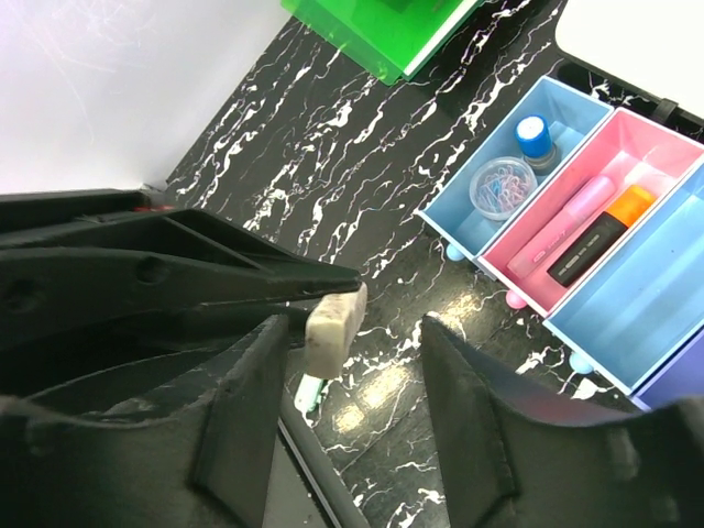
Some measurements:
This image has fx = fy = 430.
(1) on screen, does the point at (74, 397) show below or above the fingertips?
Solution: The point at (74, 397) appears below the fingertips in the shot.
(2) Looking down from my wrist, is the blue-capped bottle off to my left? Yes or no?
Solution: no
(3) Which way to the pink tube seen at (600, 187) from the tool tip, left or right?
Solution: In this image, the pink tube sits on the gripper's right.
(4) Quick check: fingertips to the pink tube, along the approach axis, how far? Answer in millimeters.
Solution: Depth-wise, along the approach, the pink tube lies in front of the fingers by 221 mm.
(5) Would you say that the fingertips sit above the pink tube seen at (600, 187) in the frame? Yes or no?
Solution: No.
